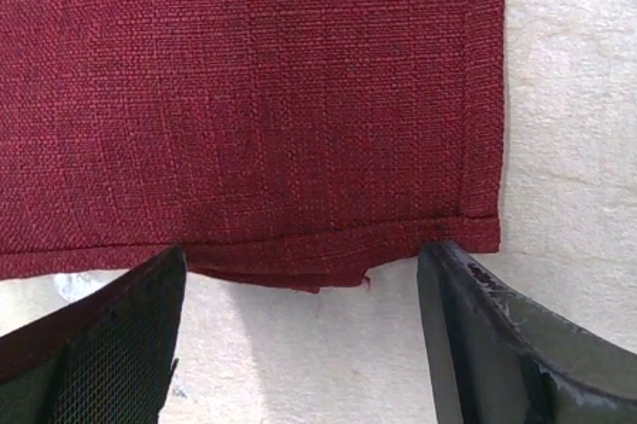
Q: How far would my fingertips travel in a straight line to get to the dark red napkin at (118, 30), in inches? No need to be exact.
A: The gap is 3 inches.
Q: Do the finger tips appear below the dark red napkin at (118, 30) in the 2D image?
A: Yes.
